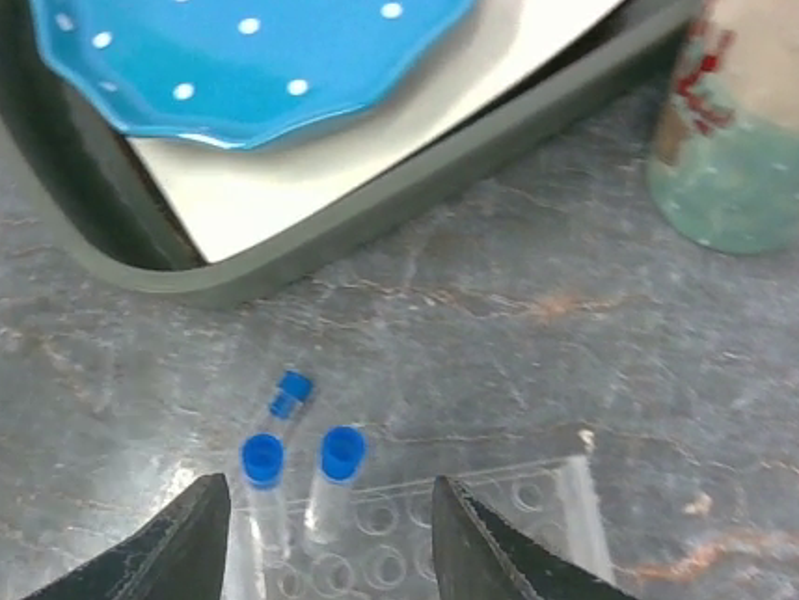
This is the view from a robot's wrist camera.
Input: Could the fingertips reach the dotted plate @ (228,49) only by traveling more than 10 cm in a straight line?
Output: Yes
Input: The dotted plate @ (228,49) stays where it is. Does the grey bin @ (79,172) need to be moved left or right to reach it?
Output: Right
Input: Should the grey bin @ (79,172) go down or up in the frame in order to reach the dotted plate @ (228,49)?
Output: Up
